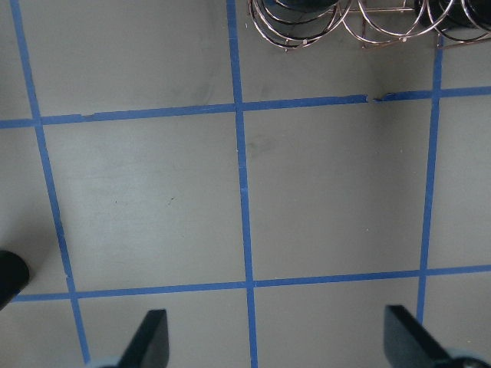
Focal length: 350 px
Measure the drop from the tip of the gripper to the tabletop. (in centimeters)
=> 30 centimeters
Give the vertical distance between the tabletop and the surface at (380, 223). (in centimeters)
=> 0 centimeters
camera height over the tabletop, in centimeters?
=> 44 centimeters
